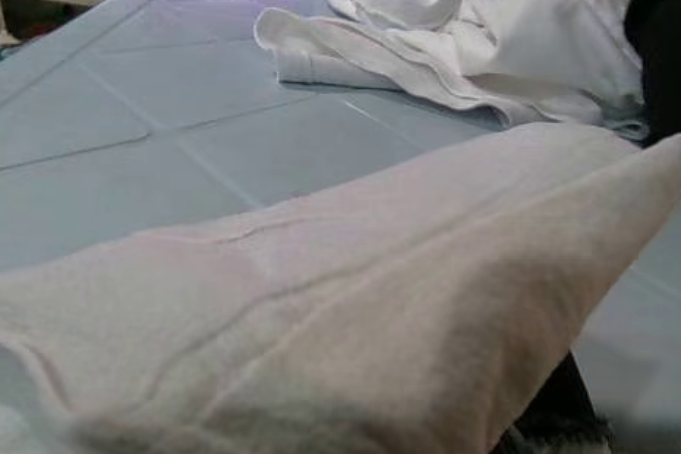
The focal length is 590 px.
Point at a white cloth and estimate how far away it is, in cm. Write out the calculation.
Pixel: (501, 19)
Edge pixels: (255, 32), (623, 32)
Size in pixels = 623 - 255 = 368 px
Physical size ~ 19.3 cm
Distance from the camera = focal length * physical size / size in pixels = 590 * 19.3 / 368 = 30.9 cm
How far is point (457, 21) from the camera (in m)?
0.34
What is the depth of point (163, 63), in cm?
31.2
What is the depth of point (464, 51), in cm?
31.3
